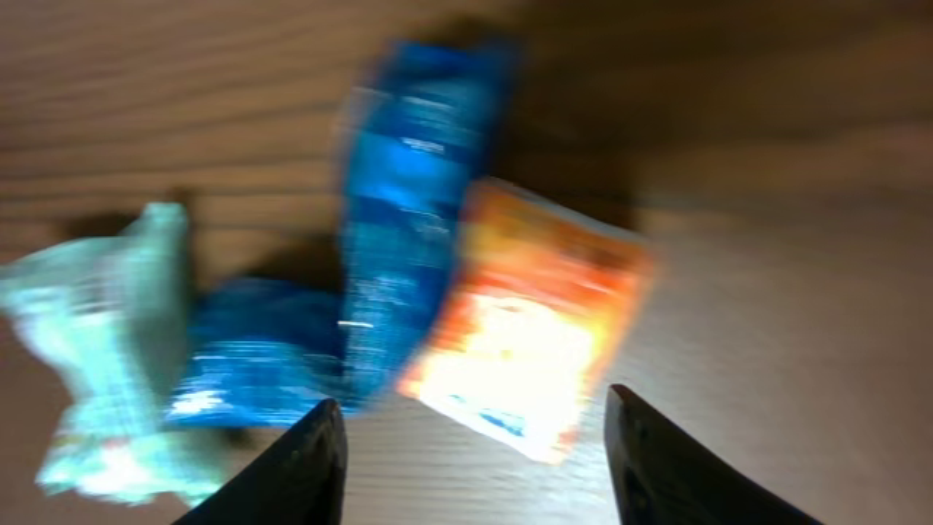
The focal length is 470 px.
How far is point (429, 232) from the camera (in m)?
0.13
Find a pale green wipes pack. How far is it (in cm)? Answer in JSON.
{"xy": [95, 296], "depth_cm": 16.9}
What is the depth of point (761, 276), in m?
0.14
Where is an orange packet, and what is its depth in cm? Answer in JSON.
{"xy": [532, 323], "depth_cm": 13.1}
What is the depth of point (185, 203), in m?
0.20
